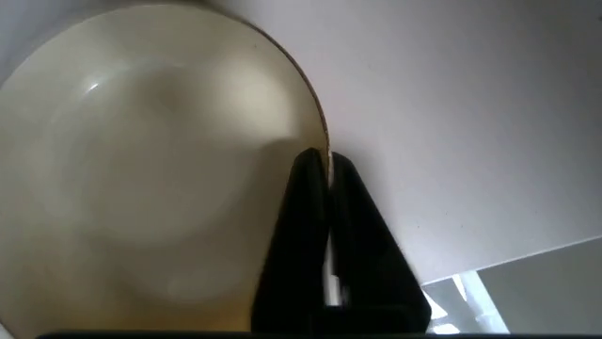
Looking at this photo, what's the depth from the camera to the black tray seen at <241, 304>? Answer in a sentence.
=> I can't spot any black tray.
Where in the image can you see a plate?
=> <160, 160>
